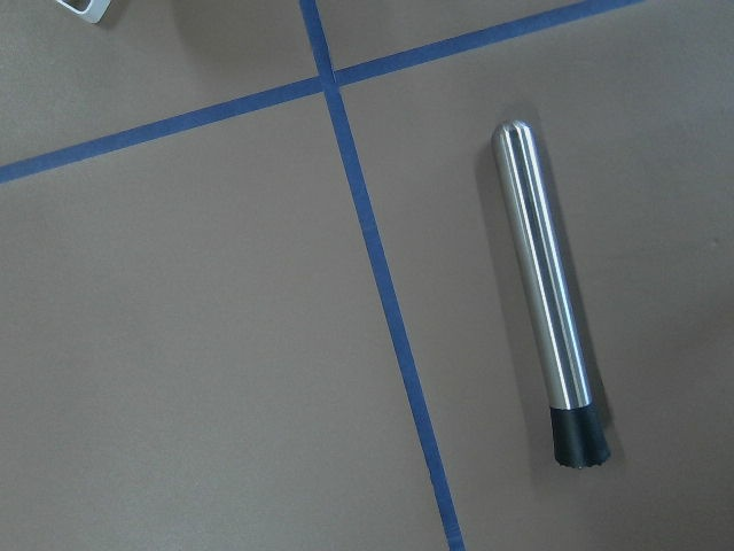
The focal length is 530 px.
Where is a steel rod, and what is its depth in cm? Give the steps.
Position in the image: (548, 297)
Opposite edges: (514, 120), (584, 466)
Apparent size = sqrt((584 - 514)^2 + (466 - 120)^2) = 353 px
Physical size: about 21.1 cm
Depth = focal length * physical size / apparent size = 530 * 21.1 / 353 = 31.7 cm
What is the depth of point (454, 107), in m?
0.329
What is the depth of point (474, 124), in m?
0.330
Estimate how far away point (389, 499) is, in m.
0.344
